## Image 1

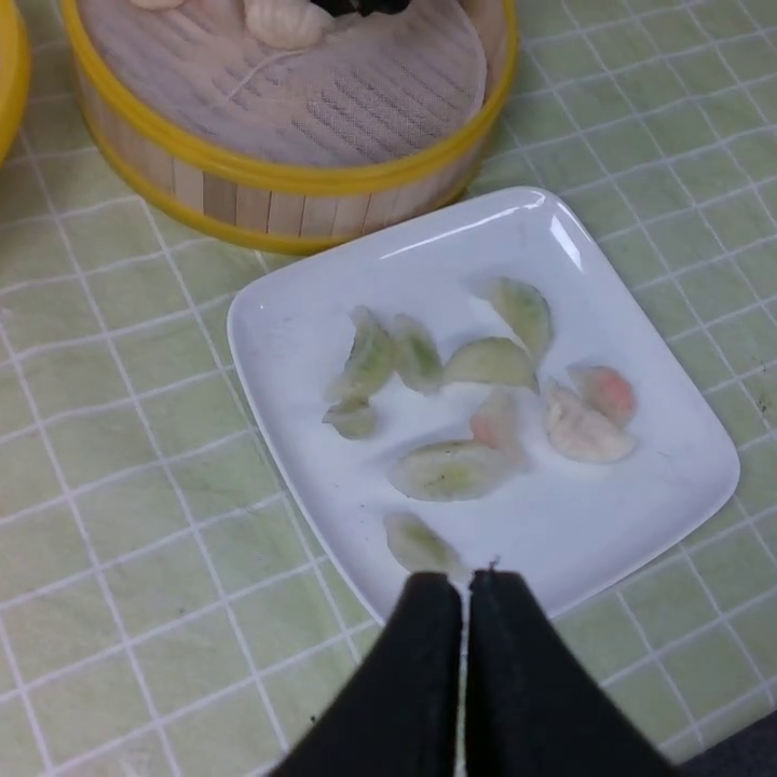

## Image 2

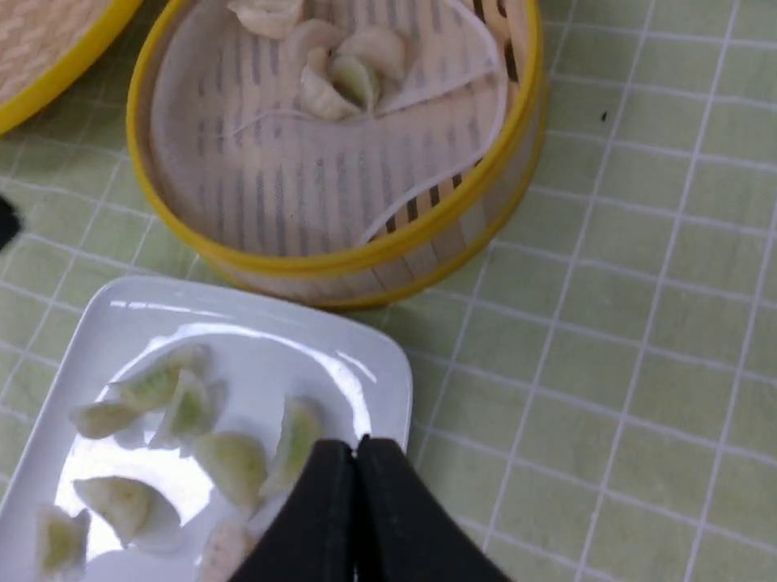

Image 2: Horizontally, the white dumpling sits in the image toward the left.
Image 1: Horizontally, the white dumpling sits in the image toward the right.
